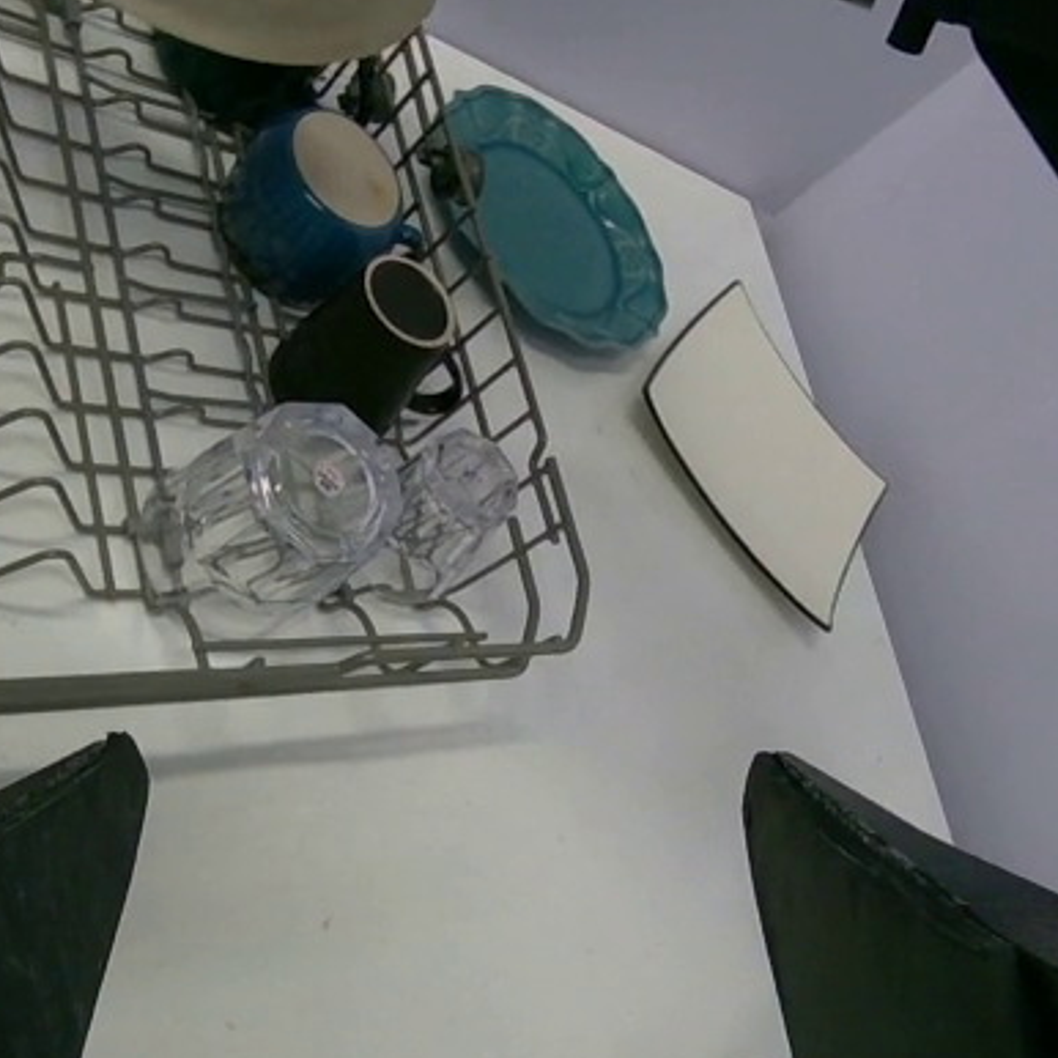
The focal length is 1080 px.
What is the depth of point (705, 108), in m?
0.863
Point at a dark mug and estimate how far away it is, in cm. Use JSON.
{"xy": [368, 346], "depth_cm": 48.6}
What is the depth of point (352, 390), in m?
0.504
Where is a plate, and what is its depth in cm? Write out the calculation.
Position in the image: (563, 231)
Endpoints: (497, 88), (619, 349)
Span in the image = sqrt((619 - 497)**2 + (349 - 88)**2) = 288 px
Physical span ~ 20.1 cm
Depth = focal length * physical span / span in the image = 1080 * 20.1 / 288 = 75.4 cm
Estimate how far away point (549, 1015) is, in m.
0.512
